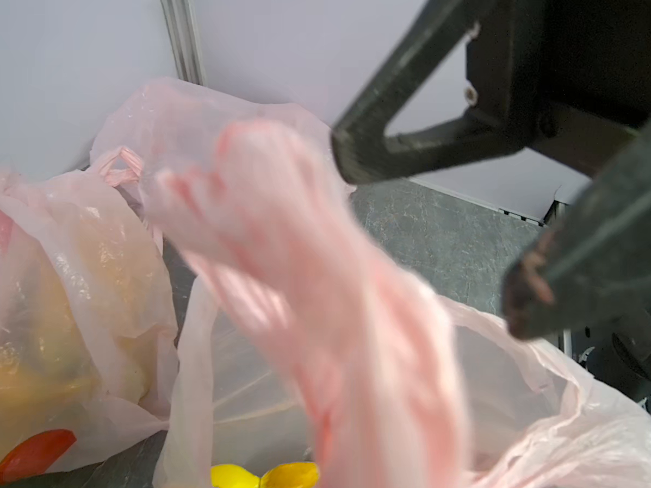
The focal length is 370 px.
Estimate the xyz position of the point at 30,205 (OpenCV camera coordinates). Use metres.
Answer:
(-0.219, -0.027, 0.300)

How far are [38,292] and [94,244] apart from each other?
0.047 meters

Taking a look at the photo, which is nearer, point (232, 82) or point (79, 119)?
point (79, 119)

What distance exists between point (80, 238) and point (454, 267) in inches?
16.36

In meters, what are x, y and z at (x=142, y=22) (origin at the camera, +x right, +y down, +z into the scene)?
(-0.302, -0.348, 0.657)

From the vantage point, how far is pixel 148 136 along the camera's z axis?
0.587 metres

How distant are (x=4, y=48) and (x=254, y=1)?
0.345 m

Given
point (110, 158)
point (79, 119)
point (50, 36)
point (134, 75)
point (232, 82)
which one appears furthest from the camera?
point (232, 82)

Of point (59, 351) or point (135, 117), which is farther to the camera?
point (135, 117)

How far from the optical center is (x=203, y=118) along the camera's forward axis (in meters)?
0.650

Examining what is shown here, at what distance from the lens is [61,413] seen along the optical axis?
0.293 metres

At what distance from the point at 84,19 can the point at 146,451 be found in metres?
0.561

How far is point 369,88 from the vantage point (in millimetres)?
85

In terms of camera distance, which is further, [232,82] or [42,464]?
[232,82]

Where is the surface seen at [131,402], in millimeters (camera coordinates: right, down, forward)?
(-153, 119, 308)

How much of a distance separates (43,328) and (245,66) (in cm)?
56.6

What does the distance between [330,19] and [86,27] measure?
359 millimetres

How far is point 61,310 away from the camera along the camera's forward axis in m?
0.289

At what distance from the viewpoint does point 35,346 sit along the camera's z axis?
0.946 feet

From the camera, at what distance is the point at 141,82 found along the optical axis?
2.265ft

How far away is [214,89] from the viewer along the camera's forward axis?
77.5 centimetres

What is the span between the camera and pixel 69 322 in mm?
289

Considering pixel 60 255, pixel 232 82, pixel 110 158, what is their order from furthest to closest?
pixel 232 82
pixel 110 158
pixel 60 255
